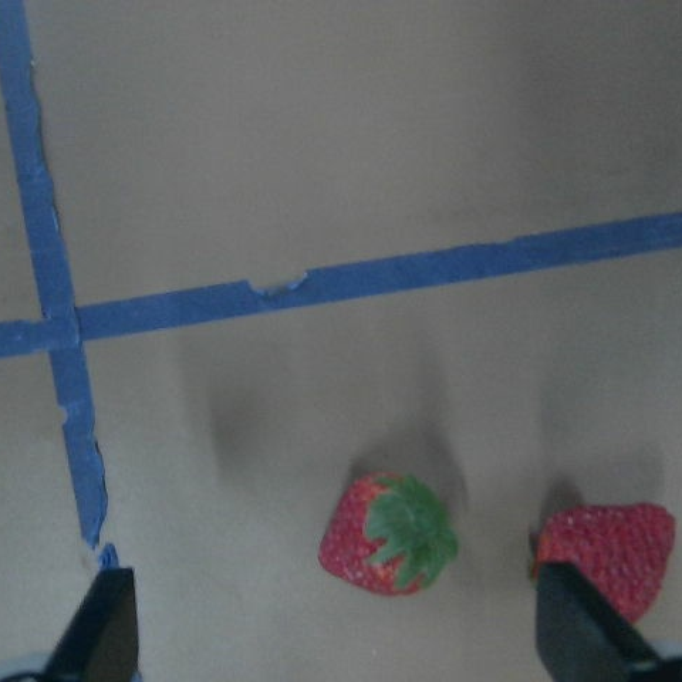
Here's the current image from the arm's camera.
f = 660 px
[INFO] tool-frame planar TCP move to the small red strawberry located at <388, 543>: 14 mm right / 7 mm up
